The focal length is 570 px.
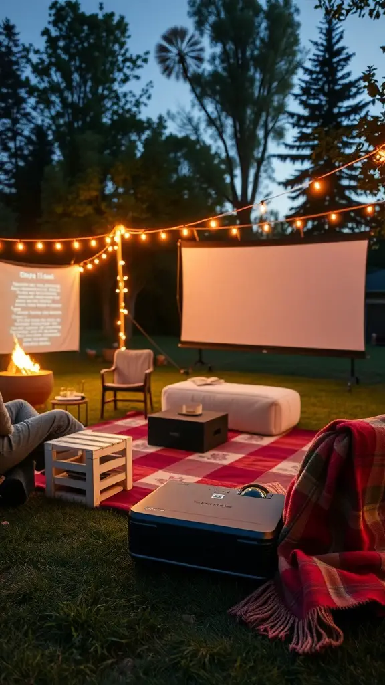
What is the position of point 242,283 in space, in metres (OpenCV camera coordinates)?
(0.77, -0.89, 8.66)

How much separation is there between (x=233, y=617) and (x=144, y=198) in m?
12.2

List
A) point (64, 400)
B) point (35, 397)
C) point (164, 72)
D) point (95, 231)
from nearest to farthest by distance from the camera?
point (64, 400) → point (35, 397) → point (95, 231) → point (164, 72)

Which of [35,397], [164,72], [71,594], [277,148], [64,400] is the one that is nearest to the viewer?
[71,594]

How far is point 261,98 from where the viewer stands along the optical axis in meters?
16.1

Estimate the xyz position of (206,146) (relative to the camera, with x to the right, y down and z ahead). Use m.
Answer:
(0.37, -5.28, 15.28)

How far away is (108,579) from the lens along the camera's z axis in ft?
8.00

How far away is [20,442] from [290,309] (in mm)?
5672

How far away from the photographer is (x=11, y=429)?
10.7ft

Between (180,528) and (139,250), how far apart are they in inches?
539

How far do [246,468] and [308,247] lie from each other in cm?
470

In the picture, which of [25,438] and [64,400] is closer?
[25,438]

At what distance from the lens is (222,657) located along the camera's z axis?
1.90 m

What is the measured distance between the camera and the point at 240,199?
16.6 metres

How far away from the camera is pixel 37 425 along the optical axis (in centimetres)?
349

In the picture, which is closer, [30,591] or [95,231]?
[30,591]

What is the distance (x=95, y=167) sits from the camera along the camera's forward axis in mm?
13102

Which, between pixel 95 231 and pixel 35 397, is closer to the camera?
pixel 35 397

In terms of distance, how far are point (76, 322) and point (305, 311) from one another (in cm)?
344

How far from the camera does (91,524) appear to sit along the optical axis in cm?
306

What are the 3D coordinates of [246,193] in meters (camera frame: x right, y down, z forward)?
(1.58, -4.37, 16.69)

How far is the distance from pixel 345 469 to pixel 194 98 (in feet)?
53.1

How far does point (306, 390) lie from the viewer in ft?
25.0
